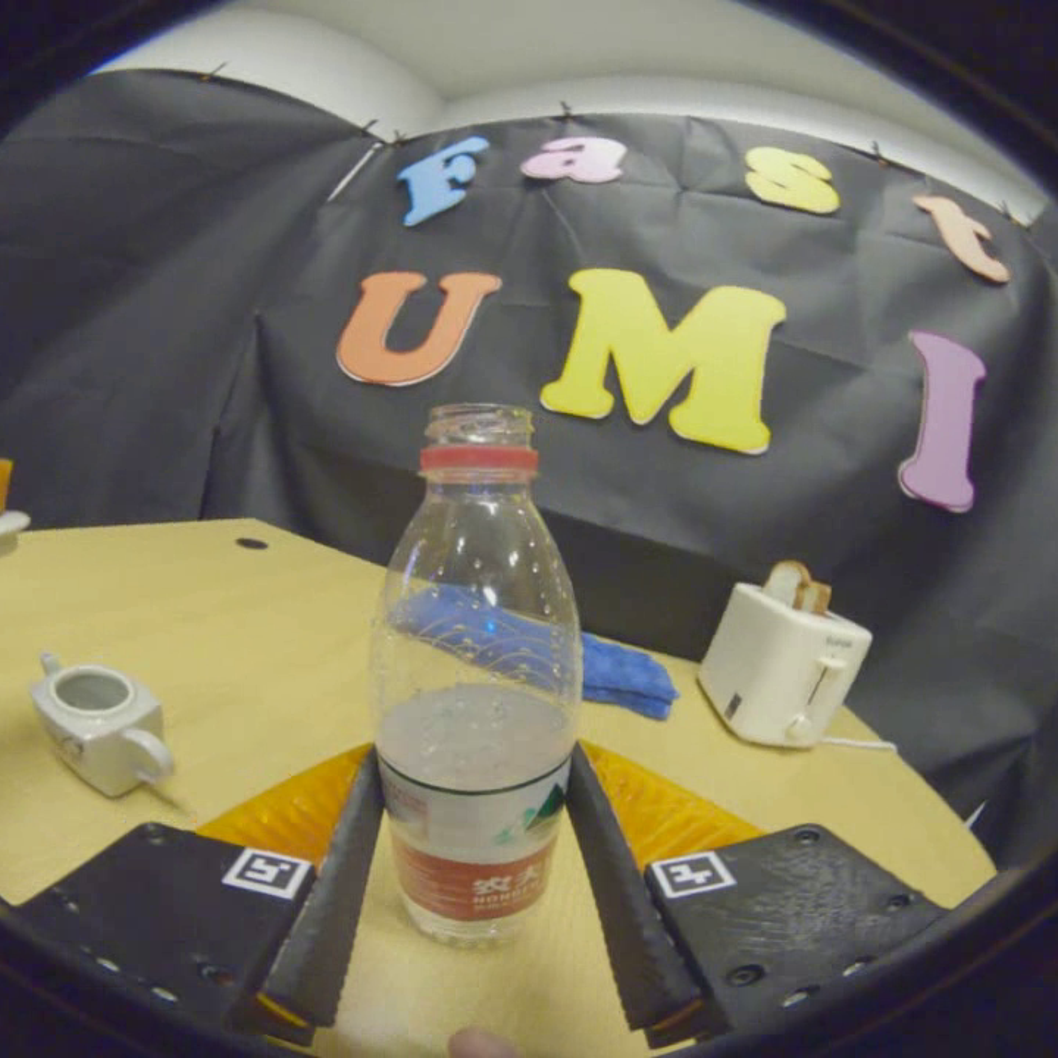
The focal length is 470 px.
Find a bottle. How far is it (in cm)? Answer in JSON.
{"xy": [475, 666], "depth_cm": 10.5}
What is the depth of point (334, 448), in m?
0.813
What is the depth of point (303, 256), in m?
0.913
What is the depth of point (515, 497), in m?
0.117
